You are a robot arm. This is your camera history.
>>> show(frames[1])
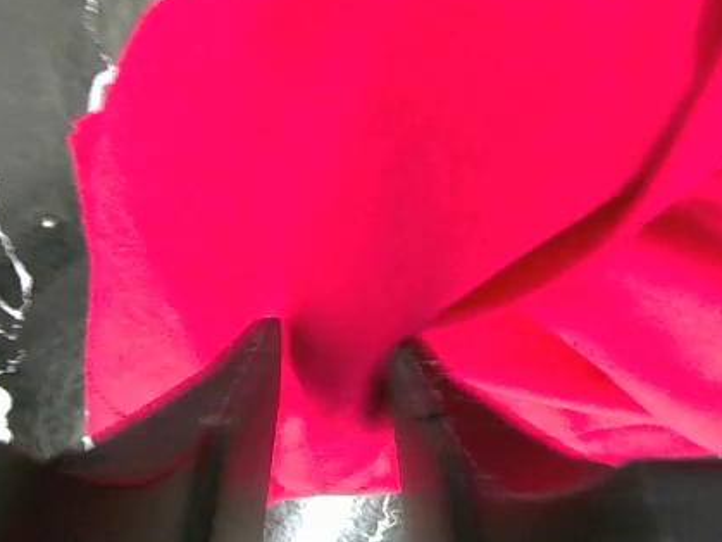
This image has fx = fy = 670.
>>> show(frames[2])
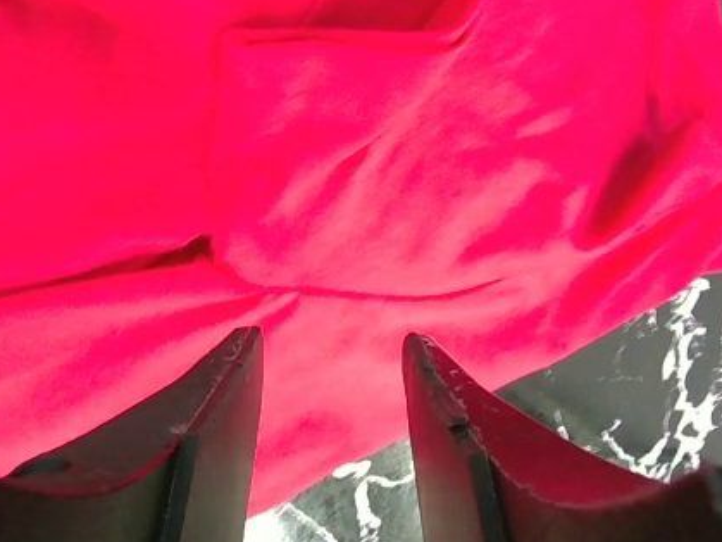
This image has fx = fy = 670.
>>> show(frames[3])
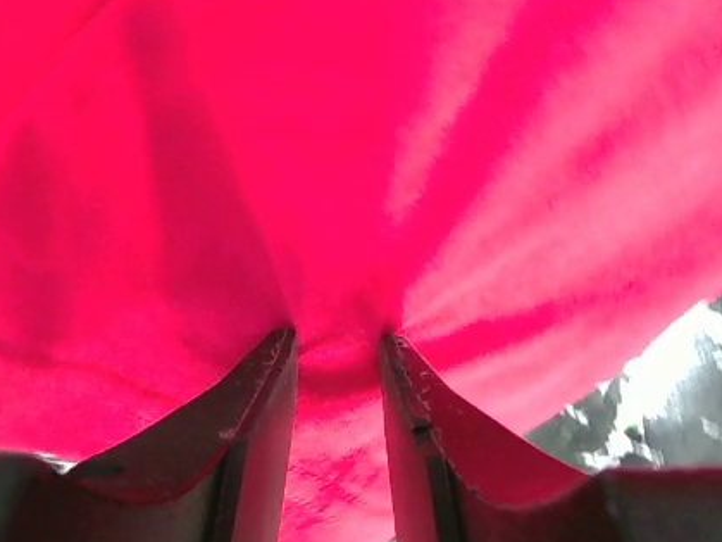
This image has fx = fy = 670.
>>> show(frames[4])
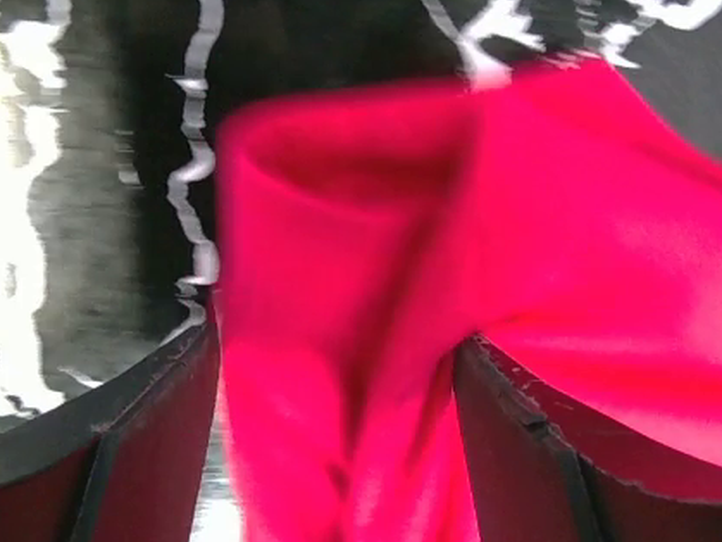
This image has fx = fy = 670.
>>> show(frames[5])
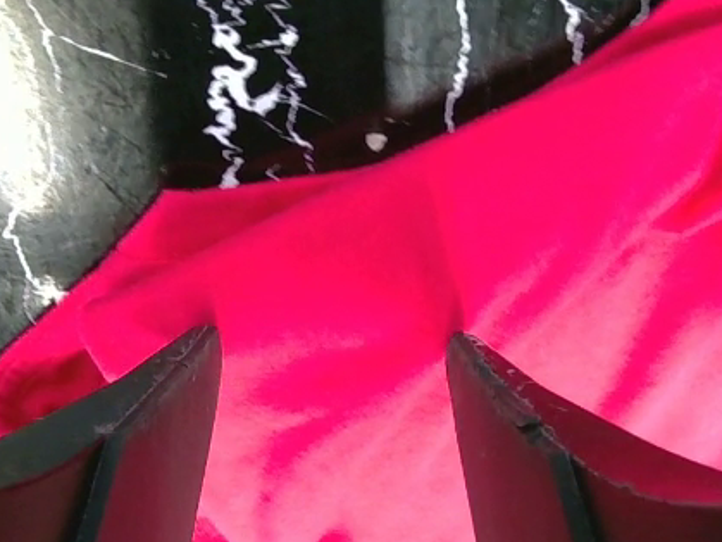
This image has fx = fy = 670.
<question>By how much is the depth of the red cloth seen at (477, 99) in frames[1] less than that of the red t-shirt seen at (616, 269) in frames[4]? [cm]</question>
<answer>2.2 cm.</answer>
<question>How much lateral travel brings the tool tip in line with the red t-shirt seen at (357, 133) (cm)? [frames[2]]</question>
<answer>0.6 cm to the right.</answer>
